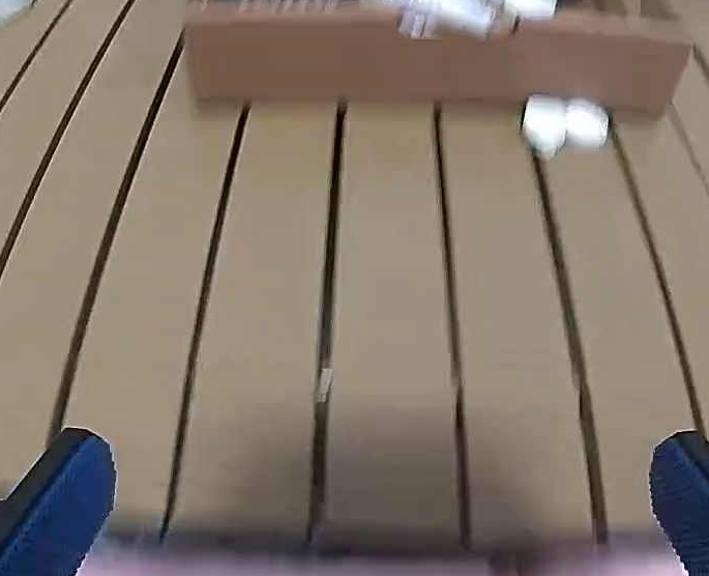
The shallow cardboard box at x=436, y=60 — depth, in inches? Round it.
~14 inches.

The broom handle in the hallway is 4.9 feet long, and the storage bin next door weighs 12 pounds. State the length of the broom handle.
4.9 feet

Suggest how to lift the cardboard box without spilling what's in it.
Keep it level and support the bottom.

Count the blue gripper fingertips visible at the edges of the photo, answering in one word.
Two

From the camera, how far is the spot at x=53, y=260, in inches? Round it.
~12 inches.

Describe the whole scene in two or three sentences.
A tan slatted surface with dark gaps fills most of the view. A brown cardboard box holding some white items sits at the far side, with a rounded white object in front of it. Two blue gripper fingertips show at the lower corners.

